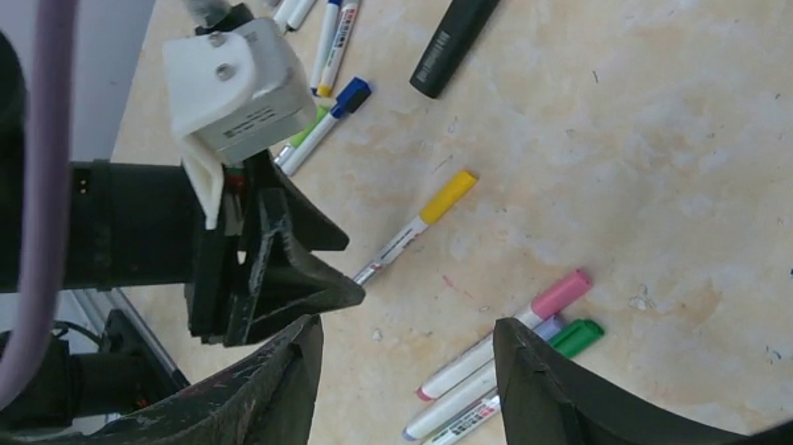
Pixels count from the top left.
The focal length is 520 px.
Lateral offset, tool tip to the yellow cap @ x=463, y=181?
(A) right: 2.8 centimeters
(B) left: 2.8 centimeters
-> A
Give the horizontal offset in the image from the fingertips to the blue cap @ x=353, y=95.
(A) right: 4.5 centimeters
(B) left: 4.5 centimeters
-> B
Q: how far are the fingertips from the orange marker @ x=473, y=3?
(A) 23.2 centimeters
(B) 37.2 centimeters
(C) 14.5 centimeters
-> A
